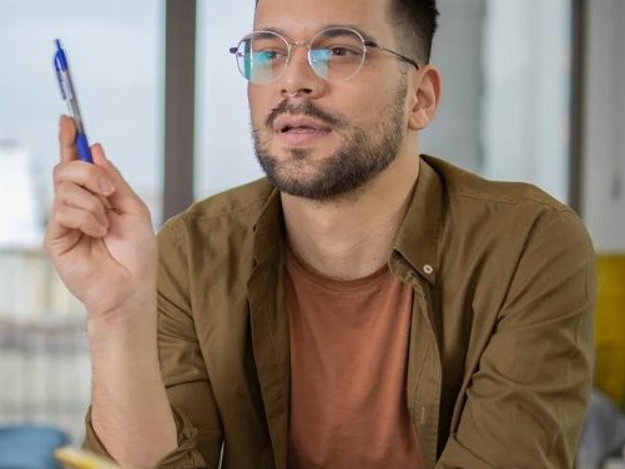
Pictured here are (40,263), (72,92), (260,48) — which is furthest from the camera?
(40,263)

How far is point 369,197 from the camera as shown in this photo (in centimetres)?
144

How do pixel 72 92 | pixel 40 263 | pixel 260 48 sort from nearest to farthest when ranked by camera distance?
pixel 72 92, pixel 260 48, pixel 40 263

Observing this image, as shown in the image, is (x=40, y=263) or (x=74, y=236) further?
(x=40, y=263)

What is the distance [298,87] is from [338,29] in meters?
0.09

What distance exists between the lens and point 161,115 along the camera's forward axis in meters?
4.84

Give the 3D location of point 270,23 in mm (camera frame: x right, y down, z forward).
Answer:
(-49, -239, 1378)

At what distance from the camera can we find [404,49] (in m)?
1.46

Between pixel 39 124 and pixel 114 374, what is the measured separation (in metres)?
3.87

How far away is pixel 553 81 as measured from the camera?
5.05m

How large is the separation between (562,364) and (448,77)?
3.81m

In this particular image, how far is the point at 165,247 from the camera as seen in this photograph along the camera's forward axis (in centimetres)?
146

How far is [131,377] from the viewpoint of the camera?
112cm

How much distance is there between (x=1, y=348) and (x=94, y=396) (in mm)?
3797

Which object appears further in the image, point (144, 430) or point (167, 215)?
point (167, 215)

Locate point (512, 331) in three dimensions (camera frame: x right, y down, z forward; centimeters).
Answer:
(20, 10, 127)

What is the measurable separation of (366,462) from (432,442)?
0.30 ft

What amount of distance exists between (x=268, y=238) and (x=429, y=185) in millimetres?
204

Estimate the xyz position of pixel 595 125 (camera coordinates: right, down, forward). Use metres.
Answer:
(1.12, -0.43, 4.97)

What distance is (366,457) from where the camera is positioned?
1.39 meters

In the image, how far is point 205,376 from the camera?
54.8 inches

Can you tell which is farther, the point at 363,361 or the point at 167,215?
the point at 167,215

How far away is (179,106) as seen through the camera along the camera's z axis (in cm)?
484
